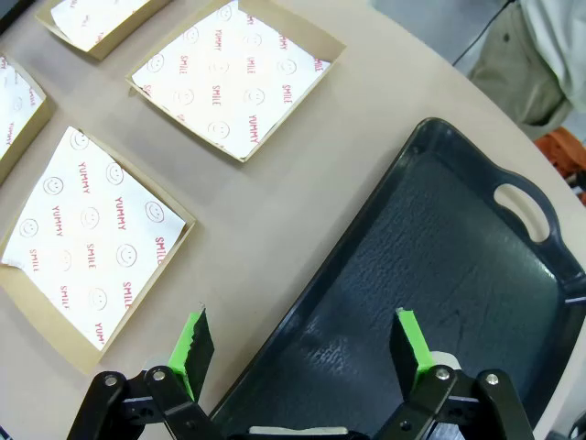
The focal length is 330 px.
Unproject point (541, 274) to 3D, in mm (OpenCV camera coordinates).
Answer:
(258, 50, 283)

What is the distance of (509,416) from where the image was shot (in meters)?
0.07

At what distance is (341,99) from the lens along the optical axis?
0.28m

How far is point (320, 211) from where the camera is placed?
26.2 cm

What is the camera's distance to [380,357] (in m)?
0.24

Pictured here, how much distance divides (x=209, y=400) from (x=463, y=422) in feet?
0.65

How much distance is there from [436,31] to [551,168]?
70.7 cm

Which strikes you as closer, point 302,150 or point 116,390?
point 116,390

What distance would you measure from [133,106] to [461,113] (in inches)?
12.39

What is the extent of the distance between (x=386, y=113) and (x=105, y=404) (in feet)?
0.97

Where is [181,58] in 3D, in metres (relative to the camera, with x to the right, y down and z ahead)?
(-0.104, -0.152, 0.260)

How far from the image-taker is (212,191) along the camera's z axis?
0.25 m

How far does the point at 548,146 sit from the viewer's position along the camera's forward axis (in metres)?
0.83

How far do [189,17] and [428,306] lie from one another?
340 mm

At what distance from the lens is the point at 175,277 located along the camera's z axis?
23.7 cm

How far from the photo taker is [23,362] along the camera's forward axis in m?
0.20

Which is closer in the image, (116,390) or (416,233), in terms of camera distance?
(116,390)

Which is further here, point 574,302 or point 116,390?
point 574,302

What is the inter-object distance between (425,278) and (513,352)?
13.4 cm

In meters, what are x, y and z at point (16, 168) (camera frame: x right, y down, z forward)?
(-0.262, -0.055, 0.227)

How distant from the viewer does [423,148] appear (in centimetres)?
27.7
